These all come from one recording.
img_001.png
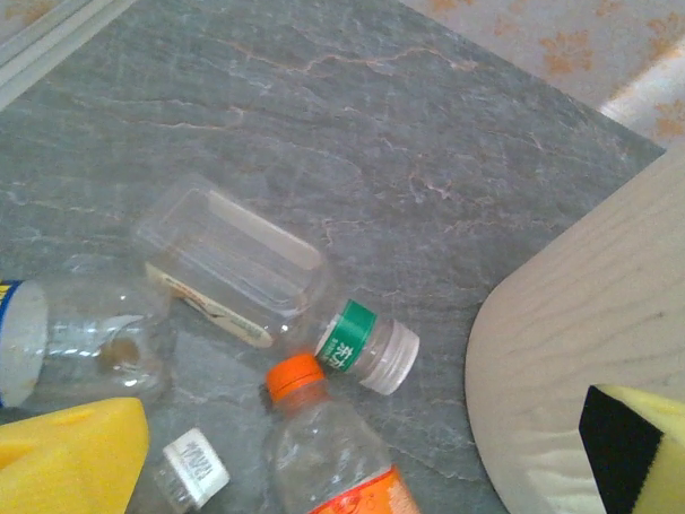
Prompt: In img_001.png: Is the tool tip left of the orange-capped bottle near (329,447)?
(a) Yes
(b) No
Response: b

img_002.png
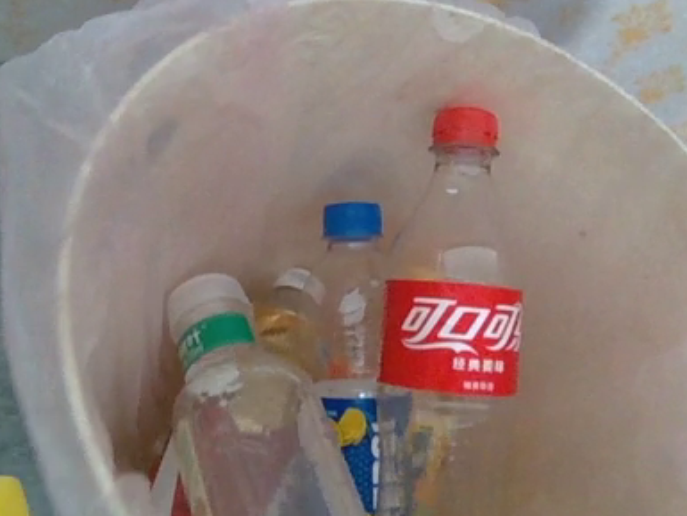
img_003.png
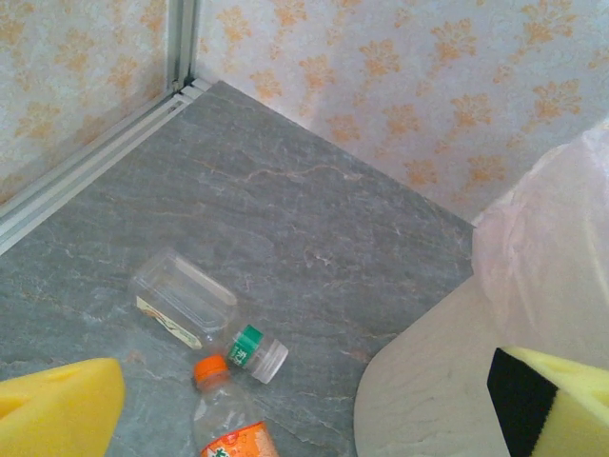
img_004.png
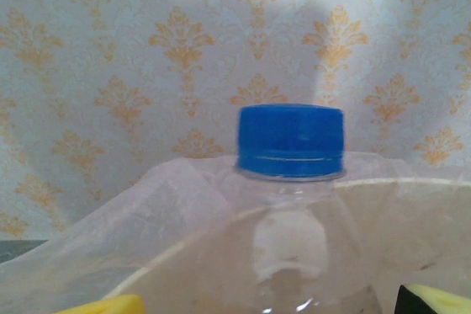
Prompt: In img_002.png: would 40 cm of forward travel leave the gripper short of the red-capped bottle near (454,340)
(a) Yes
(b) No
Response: b

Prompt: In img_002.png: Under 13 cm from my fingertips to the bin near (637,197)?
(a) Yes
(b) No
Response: b

